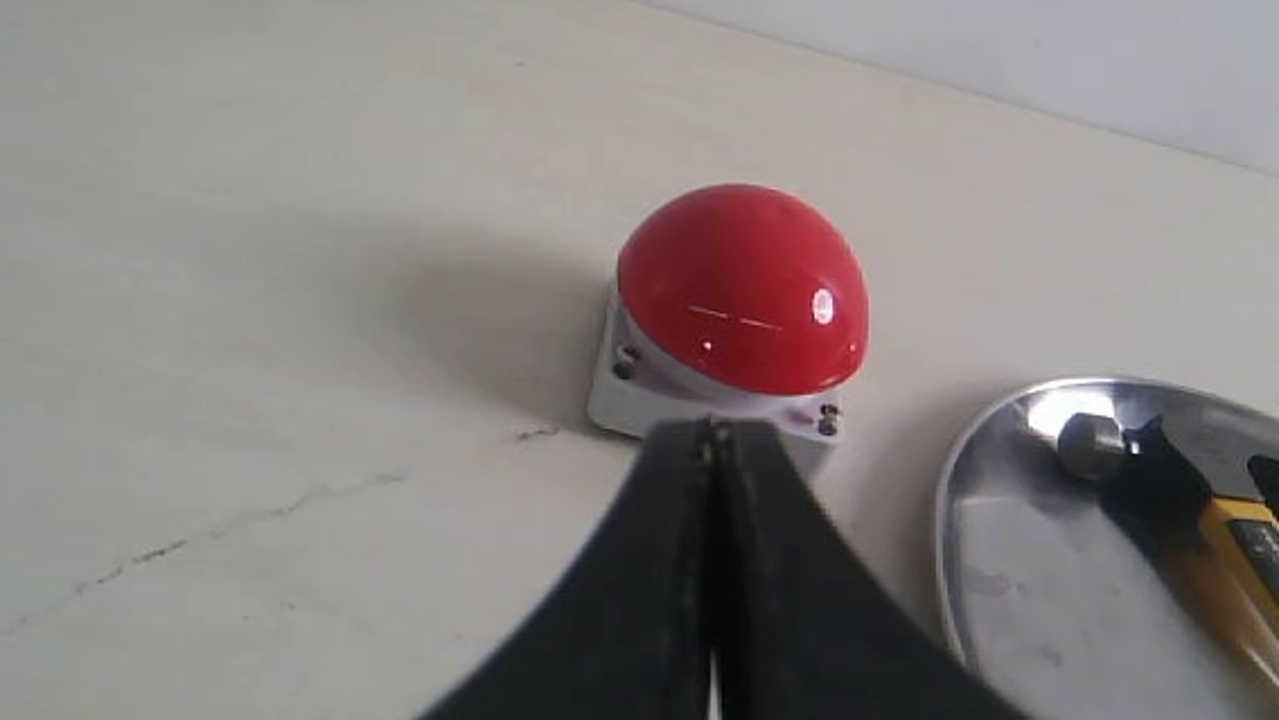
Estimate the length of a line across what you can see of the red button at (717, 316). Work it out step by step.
Real span ≈ 8.7 cm
Edges: (612, 293), (867, 350)
Span in the image = sqrt((867 - 612)^2 + (350 - 293)^2) = 261 px
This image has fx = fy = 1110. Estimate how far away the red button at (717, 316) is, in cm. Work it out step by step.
Depth = focal length * real span / span in the image = 1110 * 8.7 / 261 = 37.0 cm
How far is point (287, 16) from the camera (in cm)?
54.5
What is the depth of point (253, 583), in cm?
30.1
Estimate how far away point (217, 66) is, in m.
0.49
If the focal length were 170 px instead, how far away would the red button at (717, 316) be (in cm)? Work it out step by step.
Depth = focal length * real span / span in the image = 170 * 8.7 / 261 = 5.7 cm
